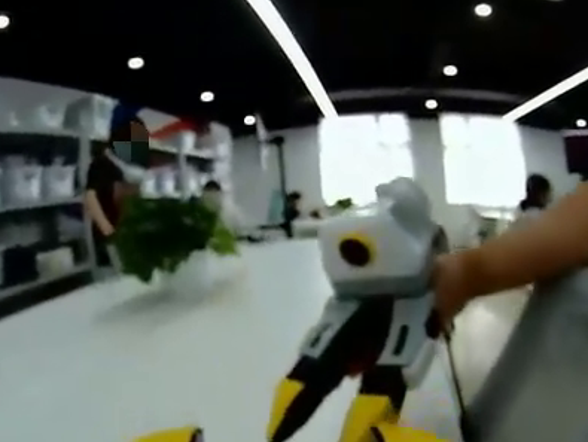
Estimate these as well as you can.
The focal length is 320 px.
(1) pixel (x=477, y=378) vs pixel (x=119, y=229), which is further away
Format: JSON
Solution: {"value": "pixel (x=477, y=378)"}
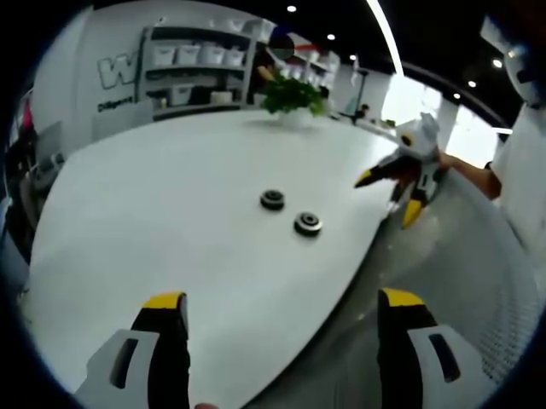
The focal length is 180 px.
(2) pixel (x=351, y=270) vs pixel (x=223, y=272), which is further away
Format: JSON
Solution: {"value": "pixel (x=351, y=270)"}
